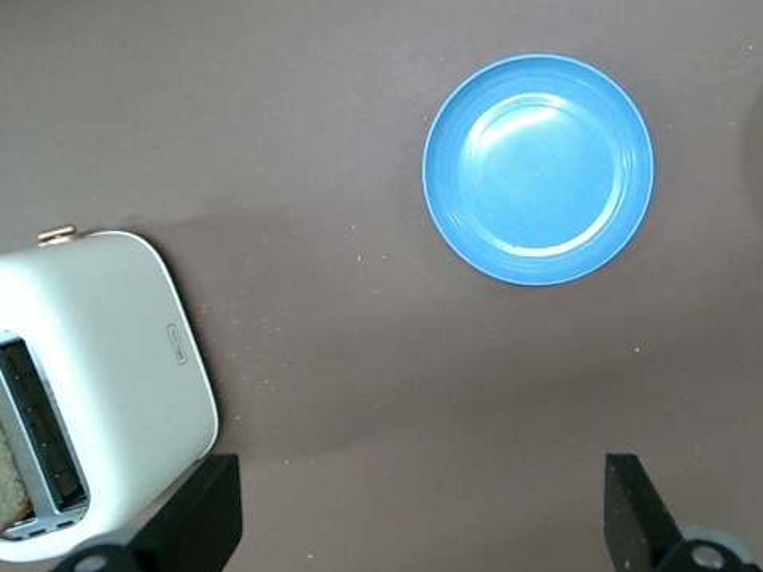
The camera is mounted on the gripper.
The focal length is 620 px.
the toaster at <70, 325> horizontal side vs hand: Left
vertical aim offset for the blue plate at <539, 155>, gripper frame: Up 0.097 m
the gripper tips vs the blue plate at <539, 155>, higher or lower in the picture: Lower
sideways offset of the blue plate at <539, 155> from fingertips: Right 0.076 m
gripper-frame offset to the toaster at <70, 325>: Left 0.270 m / down 0.027 m / forward 0.270 m
